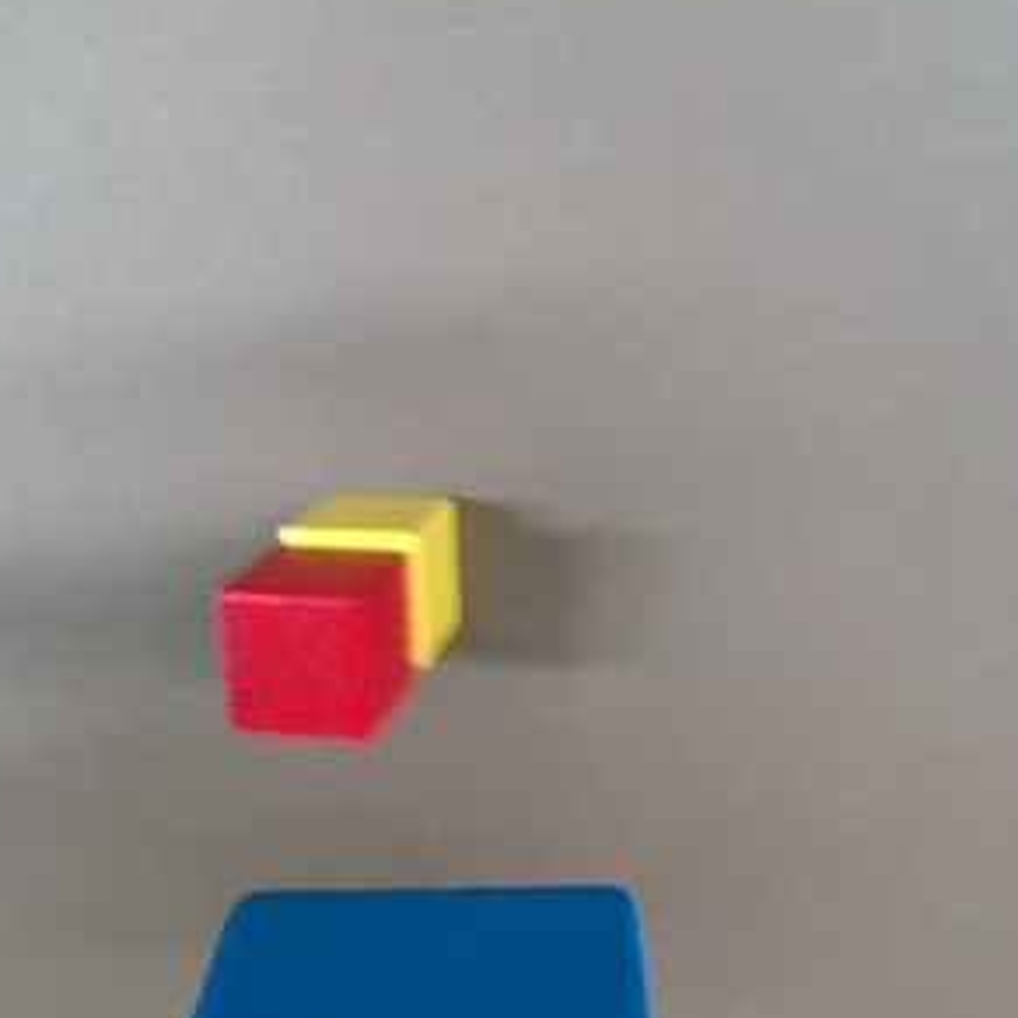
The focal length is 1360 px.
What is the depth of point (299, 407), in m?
0.496
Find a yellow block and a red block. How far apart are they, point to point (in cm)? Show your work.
Yellow block: at (414, 526), depth ≈ 46.0 cm
Red block: at (313, 638), depth ≈ 41.7 cm
Gap across the image ≈ 4.7 cm
Depth gap = 46.0 - 41.7 = 4.3 cm
Distance = √(gap across the image² + depth gap²) = √(4.7² + 4.3²) = 6.4 cm
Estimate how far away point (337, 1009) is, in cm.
14.2
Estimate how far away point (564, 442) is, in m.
0.481
